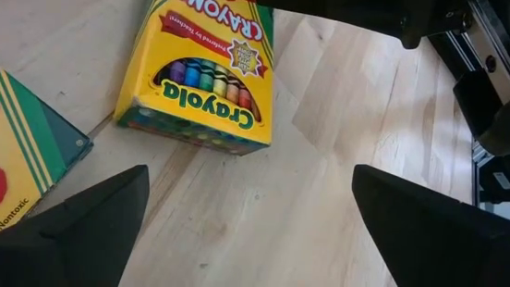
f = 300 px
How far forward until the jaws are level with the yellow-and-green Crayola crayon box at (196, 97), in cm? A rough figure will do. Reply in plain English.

4 centimetres ahead.

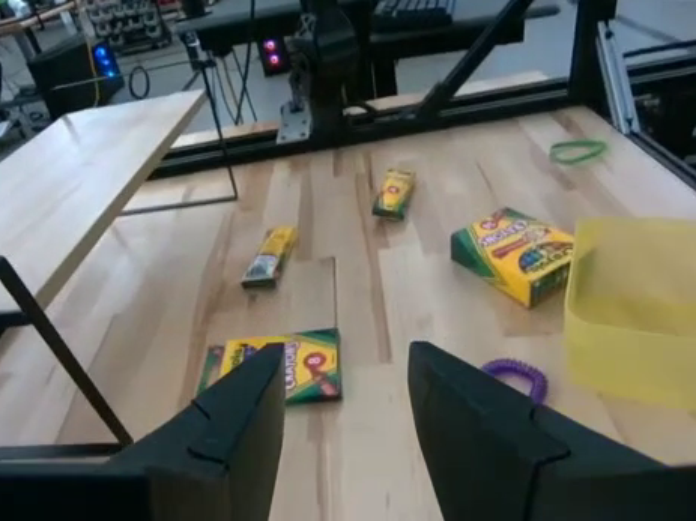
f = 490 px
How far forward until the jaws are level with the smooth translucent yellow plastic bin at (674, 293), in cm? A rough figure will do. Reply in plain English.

25 centimetres ahead.

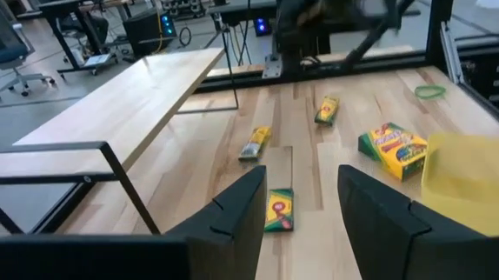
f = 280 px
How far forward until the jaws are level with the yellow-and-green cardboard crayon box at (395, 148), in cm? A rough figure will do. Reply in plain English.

30 centimetres ahead.

